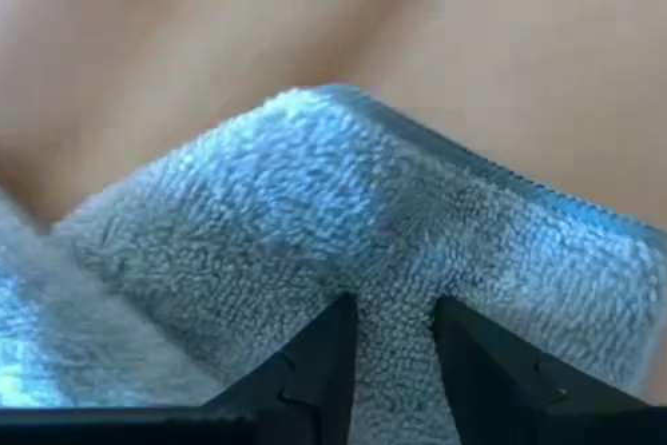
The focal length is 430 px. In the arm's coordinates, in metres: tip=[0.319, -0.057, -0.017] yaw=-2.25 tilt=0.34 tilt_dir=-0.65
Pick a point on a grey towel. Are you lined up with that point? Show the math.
Grey towel: at (373, 219)
Spot straight below the gripper: (402, 319)
Offset right in the image ~ -0.007 m
Offset up in the image ~ 0.025 m
Image right, in the arm's axes = (cos(yaw), sin(yaw)) = (cos(-2.25), sin(-2.25)) = (-0.628, -0.778)
Image up, in the arm's axes = (-sin(yaw), cos(yaw)) = (0.778, -0.628)
Move = offset right * image right + offset up * image up = -0.007 * (-0.628, -0.778) + 0.025 * (0.778, -0.628) = (0.024, -0.010) m
Target = tip + move = (0.319, -0.057) + (0.024, -0.010) = (0.343, -0.067) m
Distance to move = sqrt(0.024**2 + (-0.010)**2) = 0.026 m
Lined up (within 0.02 m)? 0.026 >= 0.02, so no
